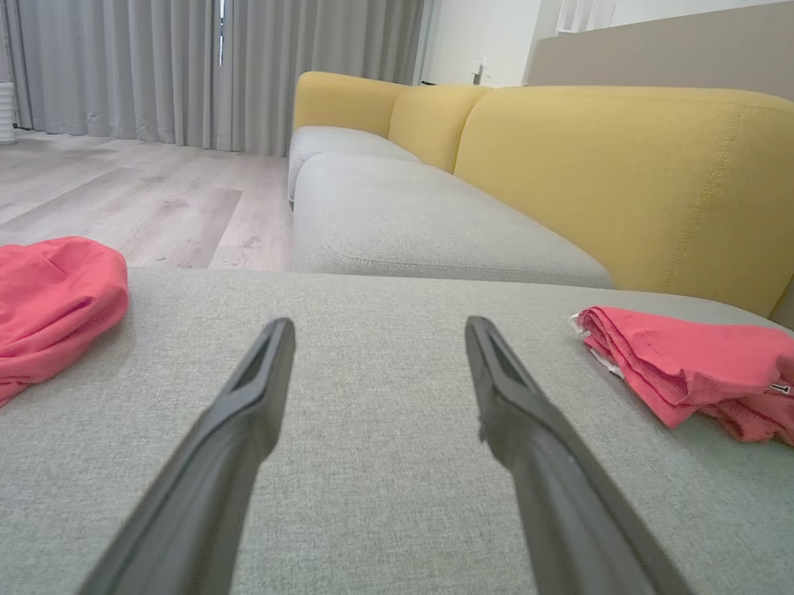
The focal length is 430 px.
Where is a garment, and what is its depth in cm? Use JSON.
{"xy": [732, 372], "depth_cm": 26.9}
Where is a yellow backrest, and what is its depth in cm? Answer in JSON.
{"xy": [677, 176], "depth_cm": 73.8}
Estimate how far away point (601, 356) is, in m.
0.361
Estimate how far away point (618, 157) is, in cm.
86.8
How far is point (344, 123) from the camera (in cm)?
274.9
